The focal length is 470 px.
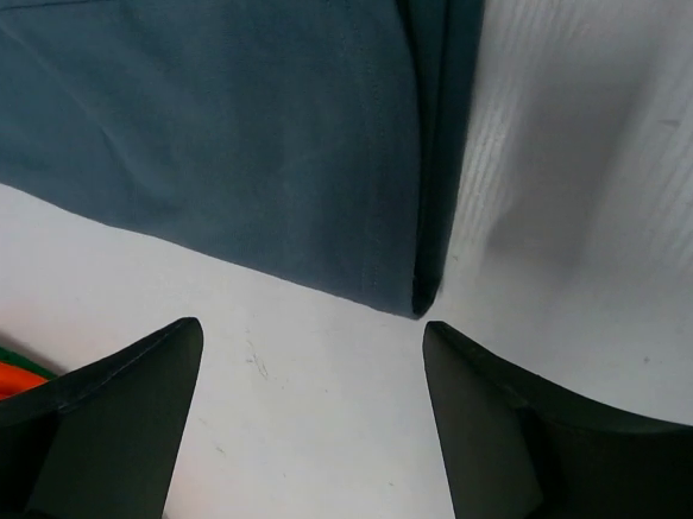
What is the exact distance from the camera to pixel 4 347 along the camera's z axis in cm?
48.4

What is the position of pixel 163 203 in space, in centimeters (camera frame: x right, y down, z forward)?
(-9.1, -2.8, 22.7)

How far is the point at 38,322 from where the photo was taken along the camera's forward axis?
0.403 metres

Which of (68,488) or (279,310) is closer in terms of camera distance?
(68,488)

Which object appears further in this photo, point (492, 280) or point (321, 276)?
point (321, 276)

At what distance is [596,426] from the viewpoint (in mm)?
61

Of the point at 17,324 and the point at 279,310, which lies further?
the point at 17,324

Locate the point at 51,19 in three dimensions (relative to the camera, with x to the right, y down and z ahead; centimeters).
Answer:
(-12.7, -10.3, 19.6)

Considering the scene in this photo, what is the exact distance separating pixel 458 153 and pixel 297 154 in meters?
0.062

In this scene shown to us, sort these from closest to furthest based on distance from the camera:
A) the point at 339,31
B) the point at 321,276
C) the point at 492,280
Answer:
the point at 339,31 → the point at 492,280 → the point at 321,276

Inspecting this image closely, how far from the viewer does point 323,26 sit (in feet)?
0.490

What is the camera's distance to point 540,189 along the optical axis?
0.494 feet

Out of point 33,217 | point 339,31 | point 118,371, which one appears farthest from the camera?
point 33,217

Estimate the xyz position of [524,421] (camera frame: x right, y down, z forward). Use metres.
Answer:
(0.028, 0.026, 0.074)

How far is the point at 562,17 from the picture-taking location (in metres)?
0.126

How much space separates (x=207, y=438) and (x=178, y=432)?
25.3 centimetres

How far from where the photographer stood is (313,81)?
6.37 inches

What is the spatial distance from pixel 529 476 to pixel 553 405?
0.042 feet

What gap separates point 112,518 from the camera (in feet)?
0.282

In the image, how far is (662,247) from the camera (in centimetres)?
14.2

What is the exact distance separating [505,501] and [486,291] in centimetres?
10.4

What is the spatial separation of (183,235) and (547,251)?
0.548 ft

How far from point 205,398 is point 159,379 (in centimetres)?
22.9
